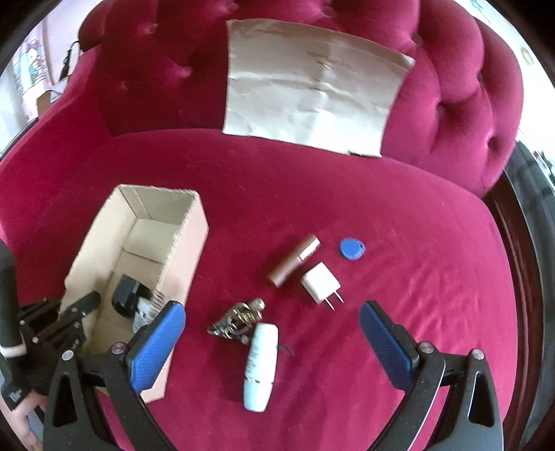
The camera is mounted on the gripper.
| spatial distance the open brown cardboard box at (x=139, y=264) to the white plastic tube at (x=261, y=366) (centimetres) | 18.7 |
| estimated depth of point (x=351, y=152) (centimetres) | 35.4 |
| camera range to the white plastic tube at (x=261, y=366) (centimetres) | 16.9 |
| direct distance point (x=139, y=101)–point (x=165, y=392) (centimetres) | 57.4 |
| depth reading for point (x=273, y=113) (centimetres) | 35.0 |
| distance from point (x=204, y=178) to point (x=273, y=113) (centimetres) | 18.3 |
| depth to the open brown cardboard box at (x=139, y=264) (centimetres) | 22.7 |
